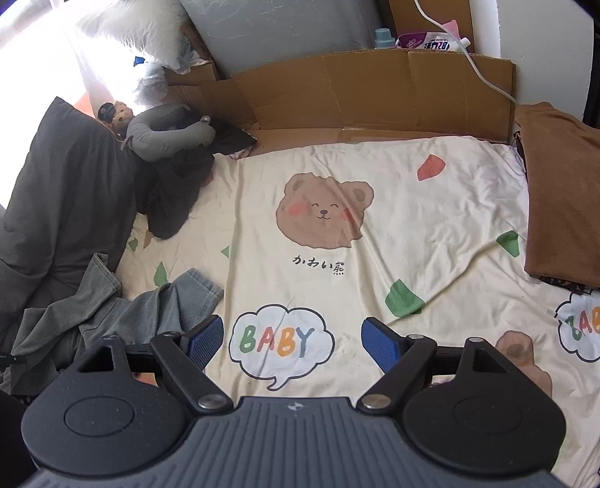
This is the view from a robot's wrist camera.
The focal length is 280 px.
* **the grey neck pillow at x=164, y=135 ↔ the cardboard at x=375, y=89 distance (metres):** 0.565
* **the grey neck pillow at x=164, y=135 z-depth (metres):** 0.659
* **depth margin the surface at x=192, y=223 over the cardboard at x=375, y=89 (metres):** 0.098
* **viewer distance to the sheet at x=375, y=187 (metres):** 0.535
* **the surface at x=230, y=270 distance from viewpoint (metres):** 0.541
* **the surface at x=462, y=235 range from camera (metres):** 0.416
* **the surface at x=135, y=167 camera distance (metres):** 0.689
* **the surface at x=108, y=152 farther than the surface at x=459, y=210 by (metres):** 0.197
